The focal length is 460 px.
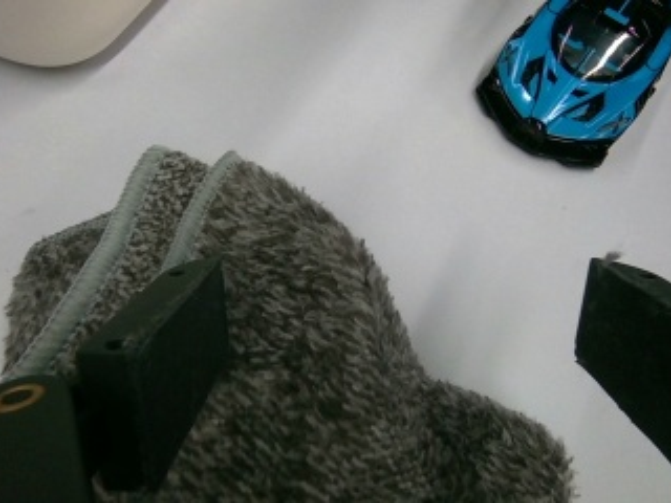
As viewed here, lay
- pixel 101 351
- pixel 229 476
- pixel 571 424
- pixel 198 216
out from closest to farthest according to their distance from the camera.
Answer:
pixel 101 351 < pixel 229 476 < pixel 198 216 < pixel 571 424

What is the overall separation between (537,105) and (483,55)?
0.169ft

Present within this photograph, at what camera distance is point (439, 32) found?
23.3 cm

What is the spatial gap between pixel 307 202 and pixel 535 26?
0.151 meters

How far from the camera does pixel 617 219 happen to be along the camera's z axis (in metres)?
0.193

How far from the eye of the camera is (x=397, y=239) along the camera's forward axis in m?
0.183

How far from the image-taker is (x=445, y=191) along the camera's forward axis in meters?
0.193

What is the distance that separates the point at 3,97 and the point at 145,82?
2.25 inches

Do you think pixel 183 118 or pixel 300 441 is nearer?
pixel 300 441

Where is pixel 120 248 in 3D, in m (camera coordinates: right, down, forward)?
(-0.052, -0.001, 0.114)

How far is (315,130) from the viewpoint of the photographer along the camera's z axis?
0.663ft

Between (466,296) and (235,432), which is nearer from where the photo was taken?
(235,432)

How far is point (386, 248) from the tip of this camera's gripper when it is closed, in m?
0.069

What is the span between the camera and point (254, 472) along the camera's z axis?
4.15 inches

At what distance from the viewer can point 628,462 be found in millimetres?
153

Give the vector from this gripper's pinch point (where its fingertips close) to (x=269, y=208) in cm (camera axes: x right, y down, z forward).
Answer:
(-3.5, -2.0, 1.9)

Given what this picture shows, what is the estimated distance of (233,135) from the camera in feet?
0.652

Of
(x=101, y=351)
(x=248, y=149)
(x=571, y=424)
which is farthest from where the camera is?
(x=248, y=149)

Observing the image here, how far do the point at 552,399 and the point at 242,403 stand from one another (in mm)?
113

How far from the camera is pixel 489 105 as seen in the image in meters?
0.211

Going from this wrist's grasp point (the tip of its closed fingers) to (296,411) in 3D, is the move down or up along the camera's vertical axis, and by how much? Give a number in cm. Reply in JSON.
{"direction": "down", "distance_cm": 3.2}

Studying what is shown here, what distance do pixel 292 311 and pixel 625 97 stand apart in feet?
0.577

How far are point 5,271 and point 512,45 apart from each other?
22.6 centimetres

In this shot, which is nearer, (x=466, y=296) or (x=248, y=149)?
(x=466, y=296)

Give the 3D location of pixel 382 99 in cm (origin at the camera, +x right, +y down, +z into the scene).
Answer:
(2.2, -7.1, 21.2)

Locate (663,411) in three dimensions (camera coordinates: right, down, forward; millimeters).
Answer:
(54, 26, 71)

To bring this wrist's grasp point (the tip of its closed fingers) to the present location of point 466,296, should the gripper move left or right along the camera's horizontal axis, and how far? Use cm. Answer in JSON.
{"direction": "right", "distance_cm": 3.5}
